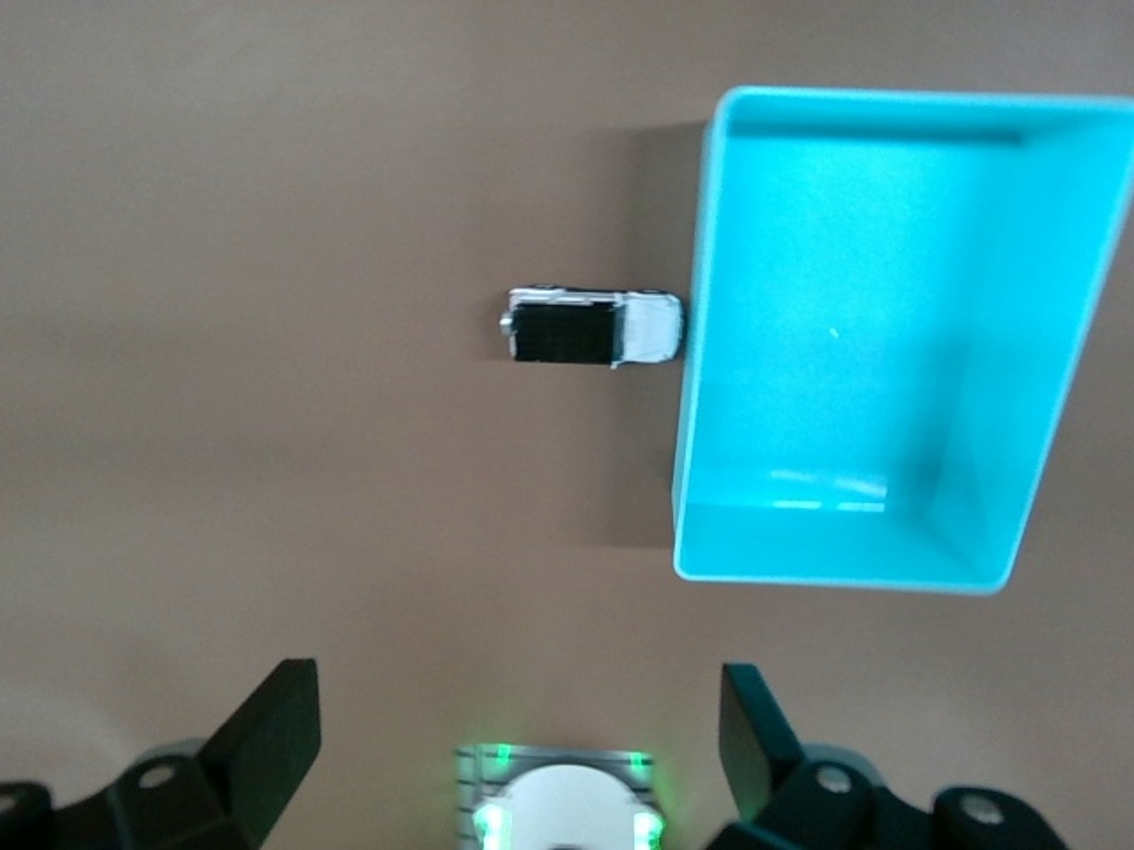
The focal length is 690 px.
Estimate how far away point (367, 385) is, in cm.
54.3
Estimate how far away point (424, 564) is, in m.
0.596
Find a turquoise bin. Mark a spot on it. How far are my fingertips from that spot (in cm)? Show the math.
Where the fingertips would meet: pixel (526, 677), depth: about 16.4 cm
Turquoise bin: pixel (908, 247), depth: about 48.7 cm
Ahead = object depth - fingertip depth = 48.7 - 16.4 = 32.3 cm
Right of the fingertips: about 25.2 cm
Down from the fingertips: about -18.9 cm
Distance = sqrt(ahead^2 + right^2 + down^2) = sqrt(32.3^2 + 25.2^2 + (-18.9)^2) = 45.1 cm
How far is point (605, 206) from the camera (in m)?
0.489
